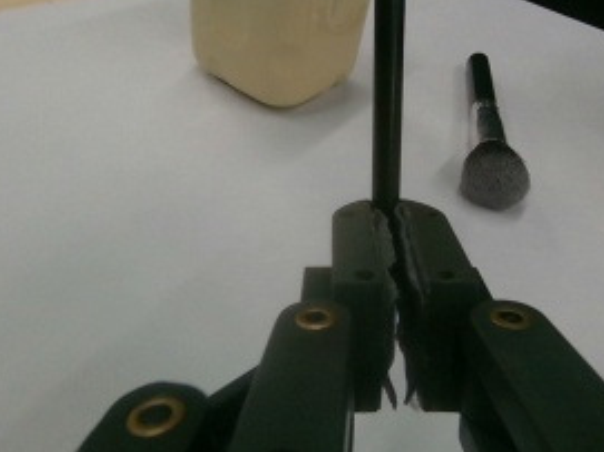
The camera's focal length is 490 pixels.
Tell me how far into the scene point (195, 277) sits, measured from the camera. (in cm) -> Around 19.1 centimetres.
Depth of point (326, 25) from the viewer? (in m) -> Around 0.250 metres.
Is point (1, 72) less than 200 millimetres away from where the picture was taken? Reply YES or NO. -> NO.
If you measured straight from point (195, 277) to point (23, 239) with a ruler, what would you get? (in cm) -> Around 6.7 centimetres.
